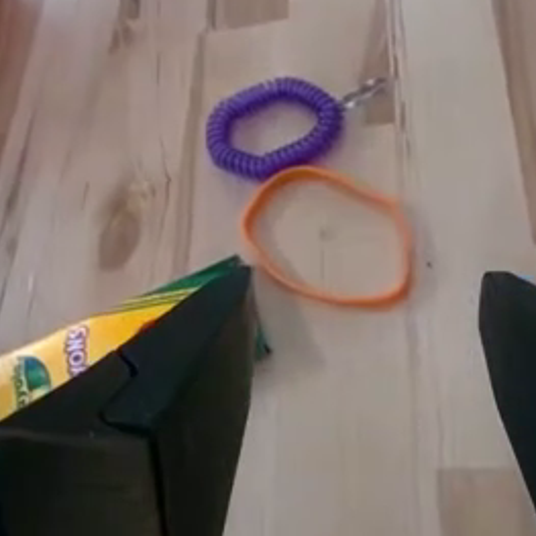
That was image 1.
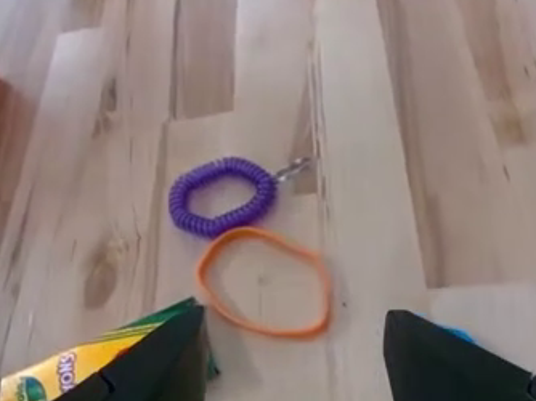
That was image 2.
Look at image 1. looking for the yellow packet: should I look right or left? Left.
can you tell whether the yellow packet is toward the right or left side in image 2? Left.
